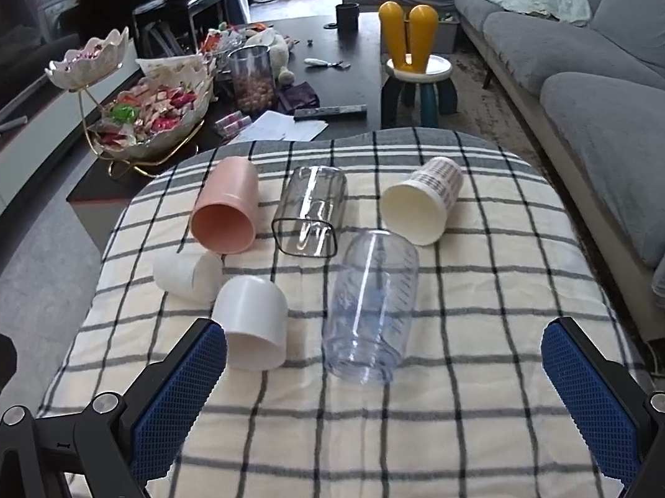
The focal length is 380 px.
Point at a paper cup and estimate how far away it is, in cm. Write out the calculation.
Pixel: (414, 207)
Edges: (392, 186), (450, 209)
Apparent size = √((450 − 392)² + (209 − 186)²) = 62 px
Physical size ≈ 6.3 cm
Distance = focal length × physical size / apparent size = 380 × 6.3 / 62 = 38.6 cm
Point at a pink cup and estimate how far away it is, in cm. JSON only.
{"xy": [224, 215], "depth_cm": 39.8}
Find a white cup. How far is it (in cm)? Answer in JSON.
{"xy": [252, 307], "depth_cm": 28.5}
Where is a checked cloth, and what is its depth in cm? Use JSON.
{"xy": [459, 475], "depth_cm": 23.6}
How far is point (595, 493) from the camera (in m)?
0.207
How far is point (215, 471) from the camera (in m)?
0.232
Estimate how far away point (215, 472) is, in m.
0.231
